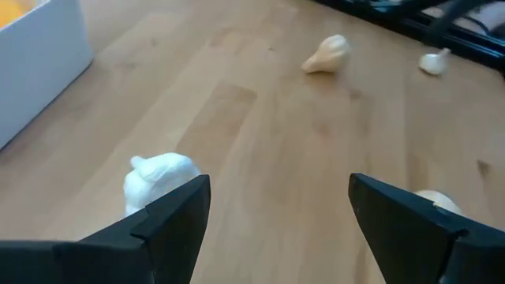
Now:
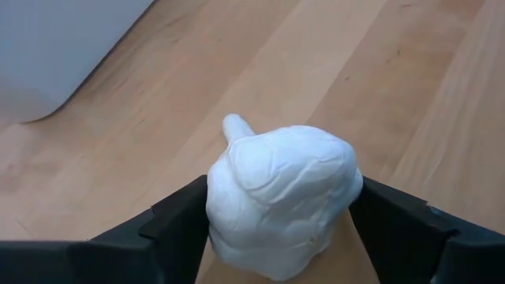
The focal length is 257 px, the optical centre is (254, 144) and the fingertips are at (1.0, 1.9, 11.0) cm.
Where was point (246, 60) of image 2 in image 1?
[126, 131]
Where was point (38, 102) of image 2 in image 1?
out of view
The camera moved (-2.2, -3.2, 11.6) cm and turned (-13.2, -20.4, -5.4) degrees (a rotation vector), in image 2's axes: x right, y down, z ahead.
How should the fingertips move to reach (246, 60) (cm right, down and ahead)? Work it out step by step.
Match in image 1: (126, 131)
Lens distortion: small, but there's too little parallax to triangulate reliably
Depth by eye ≈ 14.8 cm
Right of the camera = (x − centre x) × depth ÷ focal length = (246 − 254) × 14.8 ÷ 257 = -0.5 cm
Down from the camera = (y − centre y) × depth ÷ focal length = (60 − 144) × 14.8 ÷ 257 = -4.8 cm
From the fingertips = (right, down, depth) − fingertips = (-0.5, -4.8, 14.8) − (1.0, 1.9, 11.0) = (-1.5, -6.7, 3.8) cm
Between the fingers? no
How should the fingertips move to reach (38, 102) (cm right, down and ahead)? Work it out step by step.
Match in image 1: out of view, so can't triangulate
Depth by eye ≈ 13.3 cm
Right of the camera ≈ -11.4 cm
Down from the camera ≈ -2.2 cm
From the fingertips = (right, down, depth) − fingertips = (-11.4, -2.2, 13.3) − (1.0, 1.9, 11.0) = (-12.4, -4.1, 2.3) cm
Between the fingers? no
